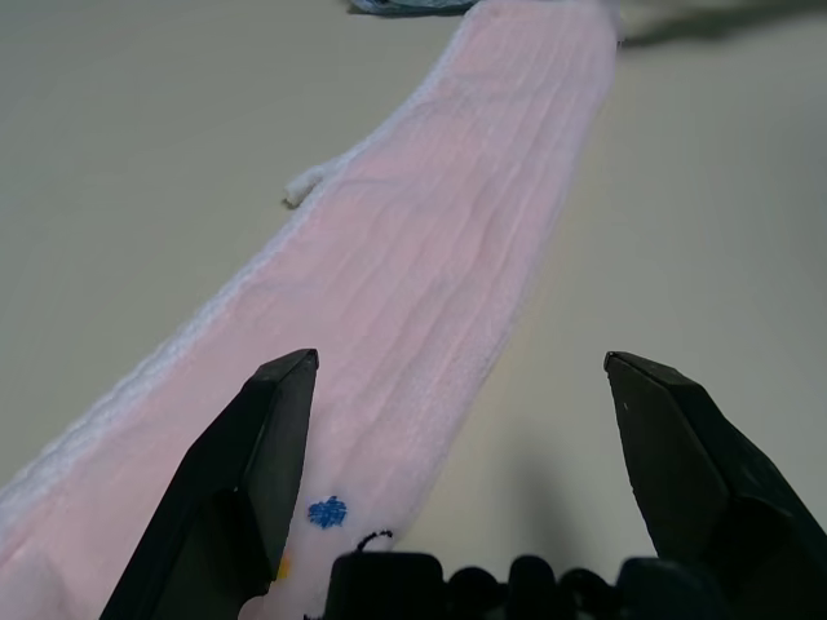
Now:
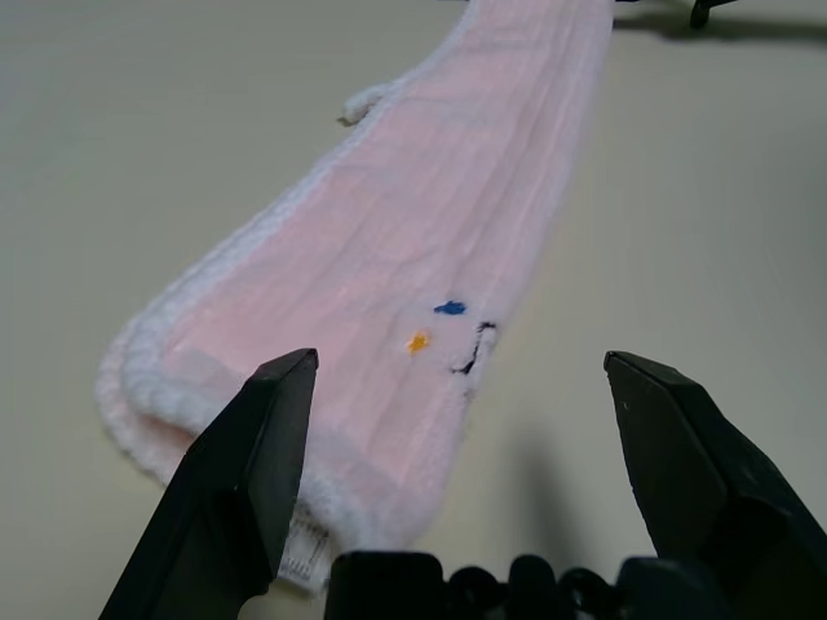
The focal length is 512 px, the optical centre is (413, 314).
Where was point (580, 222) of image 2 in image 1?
[581, 231]
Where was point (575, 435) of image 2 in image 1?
[575, 444]
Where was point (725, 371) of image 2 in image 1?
[725, 375]
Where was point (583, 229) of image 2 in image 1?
[583, 237]
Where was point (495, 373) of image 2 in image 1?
[497, 385]
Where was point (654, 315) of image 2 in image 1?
[654, 322]
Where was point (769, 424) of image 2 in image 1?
[768, 427]
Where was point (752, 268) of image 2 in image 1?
[753, 270]
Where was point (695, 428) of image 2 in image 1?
on the gripper
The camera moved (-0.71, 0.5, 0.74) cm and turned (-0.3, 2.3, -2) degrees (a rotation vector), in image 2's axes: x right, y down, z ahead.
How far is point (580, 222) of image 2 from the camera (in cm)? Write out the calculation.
In image 1: (581, 231)
Lens distortion: small
With the camera's turn undone = (581, 231) rotated by (0.3, -2.3, 2) degrees = (561, 235)
Disparity in x = 561 − 580 = -19 px
Pixels from centre = 561 − 413 = 148 px
Depth = (focal length × move right − pixels from centre × move ahead) / disparity = (512 × (-0.71) − 148 × 0.74) / (-19) = (-363.52 − 109.52) / (-19) = -473.04 / (-19) = 24.9 cm
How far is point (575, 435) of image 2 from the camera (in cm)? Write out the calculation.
In image 1: (575, 444)
Lens distortion: small
With the camera's turn undone = (575, 444) rotated by (0.3, -2.3, 2) degrees = (548, 445)
Disparity in x = 548 − 575 = -27 px
Pixels from centre = 548 − 413 = 135 px
Depth = (focal length × move right − pixels from centre × move ahead) / disparity = (512 × (-0.71) − 135 × 0.74) / (-27) = (-363.52 − 99.9) / (-27) = -463.42 / (-27) = 17.2 cm
